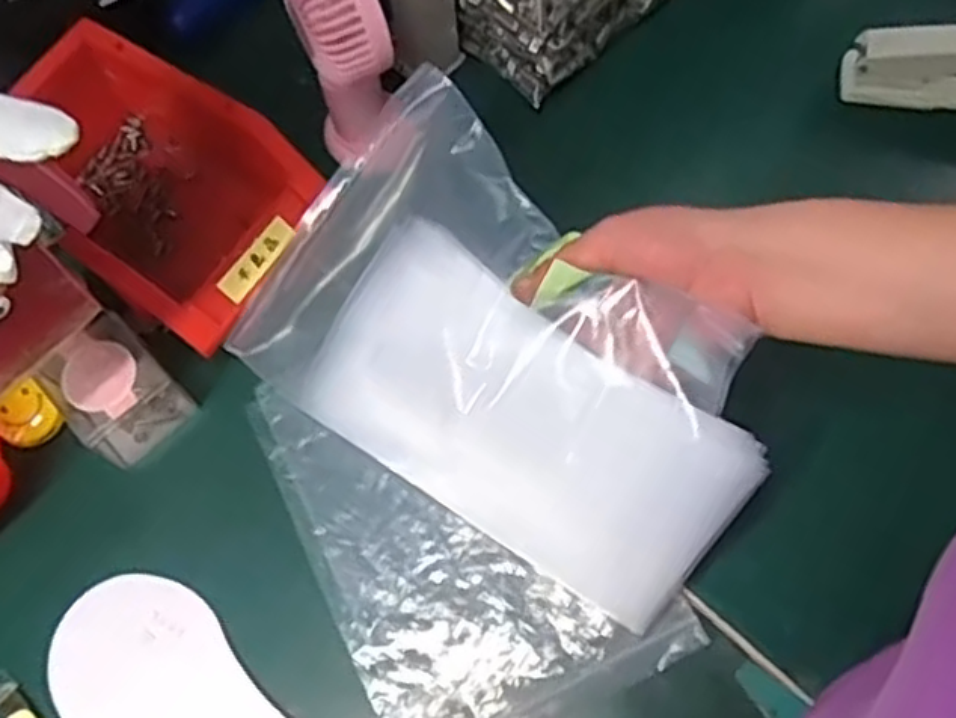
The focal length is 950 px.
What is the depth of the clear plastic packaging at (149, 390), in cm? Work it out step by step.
Opposite edges: (64, 341), (159, 447)
Real span ~ 8.0 cm
Apparent span = sqrt((159 - 64)**2 + (447 - 341)**2) = 142 px
Distance from the camera = focal length * real span / apparent span = 950 * 8.0 / 142 = 53.5 cm
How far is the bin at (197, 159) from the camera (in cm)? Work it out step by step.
Opposite edges: (15, 83), (273, 262)
Real span ~ 18.7 cm
Apparent span = sqrt((273 - 15)**2 + (262 - 83)**2) = 314 px
Distance from the camera = focal length * real span / apparent span = 950 * 18.7 / 314 = 56.6 cm
